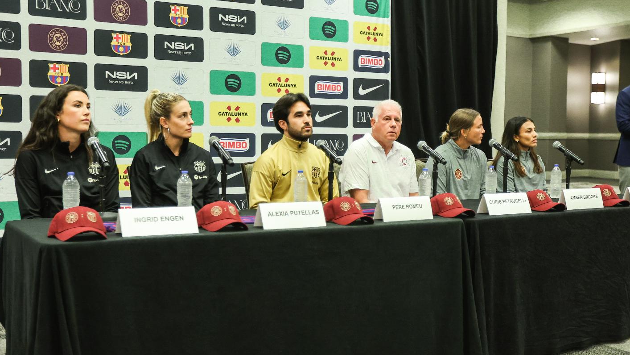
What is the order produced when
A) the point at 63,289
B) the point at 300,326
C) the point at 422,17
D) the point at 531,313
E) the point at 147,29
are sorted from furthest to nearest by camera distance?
the point at 422,17
the point at 147,29
the point at 531,313
the point at 300,326
the point at 63,289

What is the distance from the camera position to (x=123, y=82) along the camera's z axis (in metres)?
4.33

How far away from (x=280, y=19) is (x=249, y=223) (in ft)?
9.58

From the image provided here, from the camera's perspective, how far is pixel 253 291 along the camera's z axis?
1.91 m

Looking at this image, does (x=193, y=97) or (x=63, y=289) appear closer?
(x=63, y=289)

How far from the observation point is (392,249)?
6.89 feet

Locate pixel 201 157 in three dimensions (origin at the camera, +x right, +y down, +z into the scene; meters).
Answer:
(-0.51, -0.09, 3.01)

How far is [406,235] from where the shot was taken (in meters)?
2.12

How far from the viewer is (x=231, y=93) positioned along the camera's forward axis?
4614 mm

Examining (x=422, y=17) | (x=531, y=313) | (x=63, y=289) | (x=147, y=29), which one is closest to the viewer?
(x=63, y=289)

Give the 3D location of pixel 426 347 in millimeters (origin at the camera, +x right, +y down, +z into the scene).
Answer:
(374, 573, 2174)

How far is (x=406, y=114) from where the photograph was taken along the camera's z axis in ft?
18.2

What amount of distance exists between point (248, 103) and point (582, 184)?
8.54 metres

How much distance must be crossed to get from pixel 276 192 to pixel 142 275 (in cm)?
132

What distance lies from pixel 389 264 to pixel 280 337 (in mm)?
423

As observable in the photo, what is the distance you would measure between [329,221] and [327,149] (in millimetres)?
289

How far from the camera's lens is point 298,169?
3.06 m

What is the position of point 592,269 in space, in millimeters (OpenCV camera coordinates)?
(1117, 368, 2559)

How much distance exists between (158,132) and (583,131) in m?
11.7

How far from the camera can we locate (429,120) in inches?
222

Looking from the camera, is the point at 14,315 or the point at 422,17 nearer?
the point at 14,315

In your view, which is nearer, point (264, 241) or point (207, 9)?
point (264, 241)

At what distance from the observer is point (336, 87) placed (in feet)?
16.4
